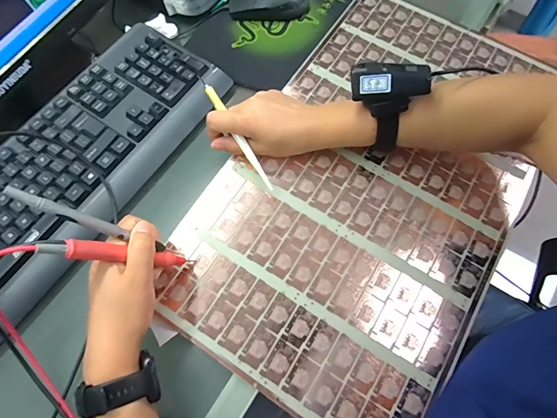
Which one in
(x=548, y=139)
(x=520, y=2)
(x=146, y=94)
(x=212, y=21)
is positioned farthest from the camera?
(x=520, y=2)

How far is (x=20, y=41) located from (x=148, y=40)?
0.142 metres

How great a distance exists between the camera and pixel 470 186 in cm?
39.4

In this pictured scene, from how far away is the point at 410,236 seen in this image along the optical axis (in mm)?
373

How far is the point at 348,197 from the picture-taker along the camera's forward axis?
38.3 cm

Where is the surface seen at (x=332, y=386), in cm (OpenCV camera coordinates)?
(5.0, 16.4, 32.1)

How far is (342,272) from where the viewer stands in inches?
14.04

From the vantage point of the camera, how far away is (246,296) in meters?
0.348

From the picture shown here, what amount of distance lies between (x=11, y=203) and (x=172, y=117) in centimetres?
19.9

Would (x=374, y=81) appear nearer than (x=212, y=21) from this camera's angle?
Yes

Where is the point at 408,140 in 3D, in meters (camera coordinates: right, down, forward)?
(0.134, -0.071, 0.358)

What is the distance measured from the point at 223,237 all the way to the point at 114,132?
7.34 inches

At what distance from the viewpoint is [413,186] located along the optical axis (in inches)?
15.29

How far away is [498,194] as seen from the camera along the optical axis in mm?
397

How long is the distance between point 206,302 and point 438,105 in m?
0.294

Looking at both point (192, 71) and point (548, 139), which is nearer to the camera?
point (548, 139)

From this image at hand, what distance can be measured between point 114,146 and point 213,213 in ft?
0.470

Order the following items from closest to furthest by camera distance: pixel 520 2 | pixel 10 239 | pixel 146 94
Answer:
1. pixel 10 239
2. pixel 146 94
3. pixel 520 2

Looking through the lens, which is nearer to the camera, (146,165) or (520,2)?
(146,165)

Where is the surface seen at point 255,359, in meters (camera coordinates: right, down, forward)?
(-0.022, 0.141, 0.328)

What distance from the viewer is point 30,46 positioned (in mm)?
404

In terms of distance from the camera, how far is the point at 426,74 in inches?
12.27

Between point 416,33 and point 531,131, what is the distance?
23.1 centimetres
